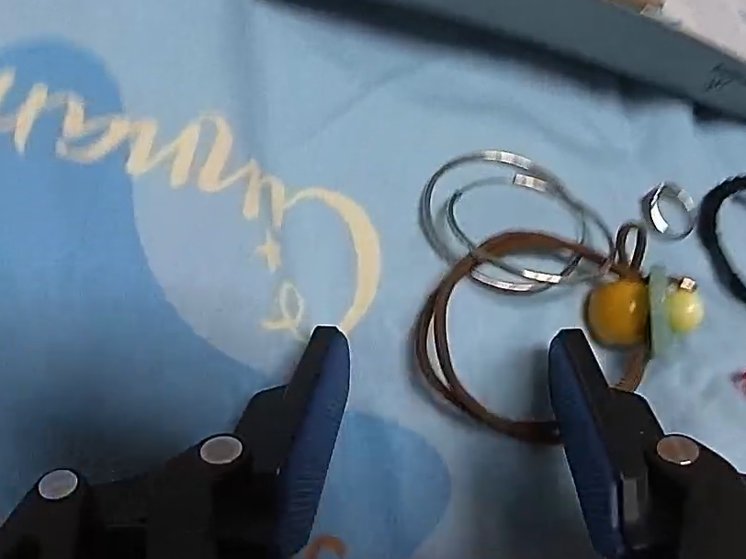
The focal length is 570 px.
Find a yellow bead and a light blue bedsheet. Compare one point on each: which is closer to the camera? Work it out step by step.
Yellow bead: pixel (618, 305), depth ≈ 13.5 cm
Light blue bedsheet: pixel (51, 188), depth ≈ 9.3 cm
Compare the depths: 9.3 < 13.5
Answer: light blue bedsheet
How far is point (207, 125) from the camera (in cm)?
12.2
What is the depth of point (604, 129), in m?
0.193
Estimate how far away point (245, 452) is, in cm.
7.0
